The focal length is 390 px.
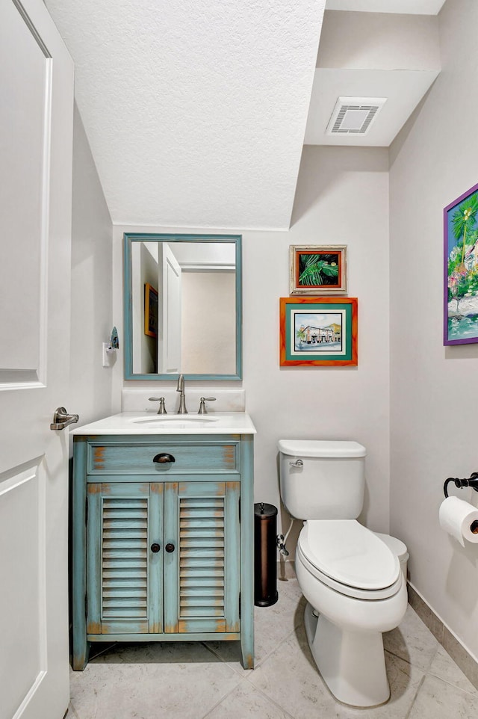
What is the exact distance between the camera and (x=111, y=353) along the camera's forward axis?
1.98 meters

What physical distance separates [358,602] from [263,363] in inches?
46.0

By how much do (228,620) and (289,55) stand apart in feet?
6.60

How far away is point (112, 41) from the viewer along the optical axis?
133 centimetres

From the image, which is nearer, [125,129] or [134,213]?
[125,129]

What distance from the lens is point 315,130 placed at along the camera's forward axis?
198 centimetres

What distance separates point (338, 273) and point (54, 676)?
6.43 ft

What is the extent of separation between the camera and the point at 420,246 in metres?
1.74

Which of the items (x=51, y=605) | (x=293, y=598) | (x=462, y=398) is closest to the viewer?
(x=51, y=605)

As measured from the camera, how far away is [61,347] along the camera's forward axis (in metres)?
1.12

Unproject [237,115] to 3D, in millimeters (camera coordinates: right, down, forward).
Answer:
(-4, -971, 1562)

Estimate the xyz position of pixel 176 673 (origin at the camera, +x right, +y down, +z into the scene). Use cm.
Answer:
(-22, 111, 138)

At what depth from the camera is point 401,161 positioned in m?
1.95

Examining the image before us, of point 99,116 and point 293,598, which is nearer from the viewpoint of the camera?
point 99,116

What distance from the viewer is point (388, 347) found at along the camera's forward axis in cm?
210

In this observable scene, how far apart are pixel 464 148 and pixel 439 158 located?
18cm

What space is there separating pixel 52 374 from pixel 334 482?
1.31 meters

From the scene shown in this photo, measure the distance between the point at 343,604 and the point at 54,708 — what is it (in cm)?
87

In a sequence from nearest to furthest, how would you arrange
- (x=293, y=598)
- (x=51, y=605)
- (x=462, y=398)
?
(x=51, y=605) → (x=462, y=398) → (x=293, y=598)

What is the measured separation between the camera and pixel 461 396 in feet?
4.75

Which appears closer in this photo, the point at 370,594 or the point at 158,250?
the point at 370,594

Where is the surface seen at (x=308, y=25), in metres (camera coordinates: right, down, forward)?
(0.23, -1.09, 1.28)

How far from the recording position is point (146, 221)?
2.03 m
